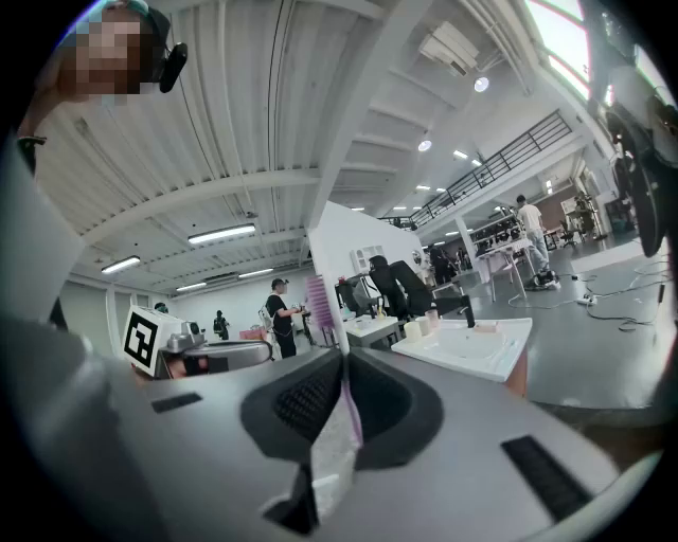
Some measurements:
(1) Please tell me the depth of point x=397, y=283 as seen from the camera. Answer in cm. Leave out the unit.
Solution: 187.7
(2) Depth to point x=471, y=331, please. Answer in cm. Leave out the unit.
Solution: 66.5
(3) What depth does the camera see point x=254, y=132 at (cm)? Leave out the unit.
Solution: 124.6
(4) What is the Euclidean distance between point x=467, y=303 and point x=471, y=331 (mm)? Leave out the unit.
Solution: 151
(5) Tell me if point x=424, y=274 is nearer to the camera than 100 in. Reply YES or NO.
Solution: NO
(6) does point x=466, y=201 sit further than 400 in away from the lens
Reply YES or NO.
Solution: NO
